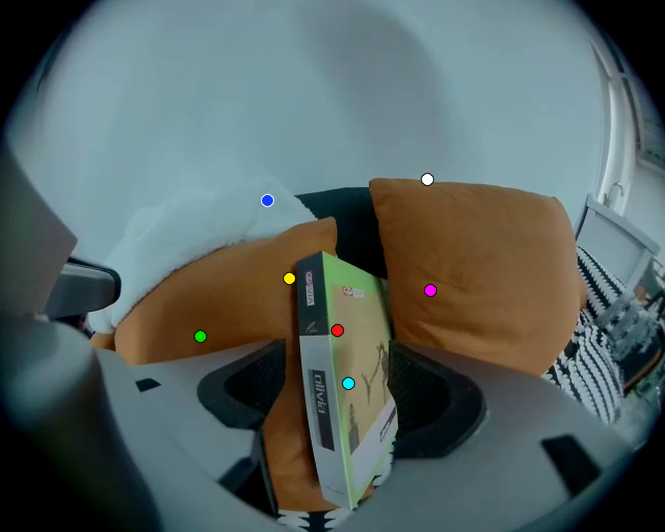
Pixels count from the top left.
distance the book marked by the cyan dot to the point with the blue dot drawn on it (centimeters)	25.4
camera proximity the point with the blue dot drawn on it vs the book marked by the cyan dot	book marked by the cyan dot
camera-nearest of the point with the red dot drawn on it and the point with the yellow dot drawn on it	point with the red dot drawn on it
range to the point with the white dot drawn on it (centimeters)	27.1
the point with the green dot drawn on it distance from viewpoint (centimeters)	11.3
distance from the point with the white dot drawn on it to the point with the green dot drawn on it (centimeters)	43.1
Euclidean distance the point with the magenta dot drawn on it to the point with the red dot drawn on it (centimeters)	12.4
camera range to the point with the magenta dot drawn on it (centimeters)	16.5
